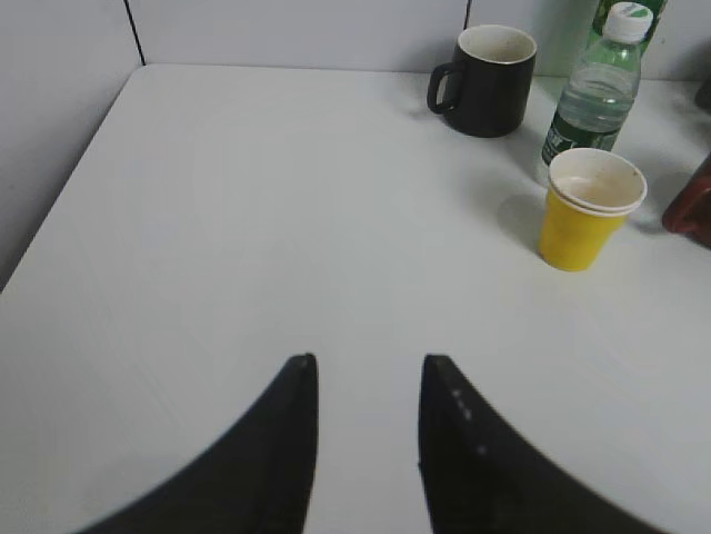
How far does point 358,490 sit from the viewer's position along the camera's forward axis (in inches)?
13.08

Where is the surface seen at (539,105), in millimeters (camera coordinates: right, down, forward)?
(214, -167, 639)

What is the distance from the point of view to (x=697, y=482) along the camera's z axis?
34.3cm

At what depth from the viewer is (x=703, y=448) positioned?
14.07 inches

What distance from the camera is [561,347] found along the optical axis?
40.8 cm

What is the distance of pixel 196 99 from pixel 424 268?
13.54 inches

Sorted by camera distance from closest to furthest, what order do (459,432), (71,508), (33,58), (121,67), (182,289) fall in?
1. (459,432)
2. (71,508)
3. (182,289)
4. (33,58)
5. (121,67)

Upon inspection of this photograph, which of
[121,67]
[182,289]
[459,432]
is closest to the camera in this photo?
[459,432]

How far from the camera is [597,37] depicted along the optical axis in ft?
1.89

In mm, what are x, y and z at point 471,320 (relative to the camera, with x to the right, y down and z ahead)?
(90, 56, 422)

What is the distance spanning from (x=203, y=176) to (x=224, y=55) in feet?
0.71

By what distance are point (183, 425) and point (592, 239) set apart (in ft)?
1.08

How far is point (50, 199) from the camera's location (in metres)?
0.56

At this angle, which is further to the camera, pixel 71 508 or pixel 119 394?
pixel 119 394

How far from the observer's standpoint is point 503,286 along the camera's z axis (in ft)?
1.47

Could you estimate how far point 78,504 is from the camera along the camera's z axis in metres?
0.32

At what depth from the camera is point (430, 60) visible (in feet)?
2.20

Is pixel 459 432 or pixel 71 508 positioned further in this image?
pixel 71 508

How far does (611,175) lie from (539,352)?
15.7cm

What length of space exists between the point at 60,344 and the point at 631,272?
45.4 centimetres

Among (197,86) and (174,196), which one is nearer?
(174,196)

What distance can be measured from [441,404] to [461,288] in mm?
350

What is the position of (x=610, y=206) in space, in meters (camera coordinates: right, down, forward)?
(0.201, -0.033, 0.435)
